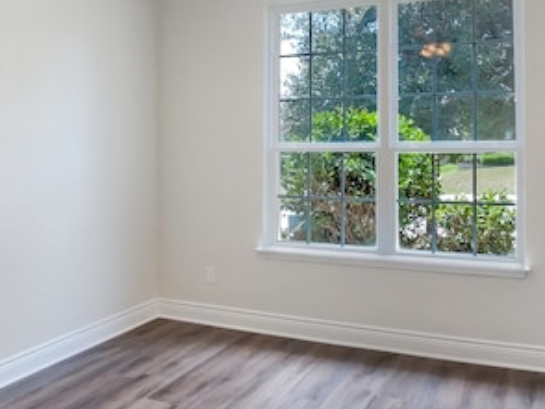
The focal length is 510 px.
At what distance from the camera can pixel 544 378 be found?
2764 mm

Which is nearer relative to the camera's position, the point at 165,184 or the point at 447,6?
the point at 447,6

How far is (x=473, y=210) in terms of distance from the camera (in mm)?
3023

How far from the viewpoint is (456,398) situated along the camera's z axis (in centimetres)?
265

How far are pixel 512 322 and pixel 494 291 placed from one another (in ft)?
0.67

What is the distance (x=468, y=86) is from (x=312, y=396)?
1998 mm

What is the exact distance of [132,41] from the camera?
12.4 feet

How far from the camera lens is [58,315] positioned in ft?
11.4

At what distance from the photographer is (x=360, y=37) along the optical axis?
3.28 meters

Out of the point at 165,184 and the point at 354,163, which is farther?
the point at 165,184

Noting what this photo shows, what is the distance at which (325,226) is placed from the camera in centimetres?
358

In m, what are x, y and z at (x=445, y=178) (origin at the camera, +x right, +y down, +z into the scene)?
(1.12, -0.17, 3.09)

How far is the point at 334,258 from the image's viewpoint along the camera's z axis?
3.42 meters

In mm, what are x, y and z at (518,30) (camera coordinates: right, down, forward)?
(1483, -1047, 2738)

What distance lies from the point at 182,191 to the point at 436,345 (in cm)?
213

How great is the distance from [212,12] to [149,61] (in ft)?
2.03

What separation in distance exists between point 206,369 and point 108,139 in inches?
65.5

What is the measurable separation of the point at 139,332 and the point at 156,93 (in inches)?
68.5

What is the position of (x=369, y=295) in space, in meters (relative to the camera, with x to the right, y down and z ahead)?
(0.66, 0.57, 3.34)

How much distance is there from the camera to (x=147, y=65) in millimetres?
3916

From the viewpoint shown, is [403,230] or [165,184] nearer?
[403,230]
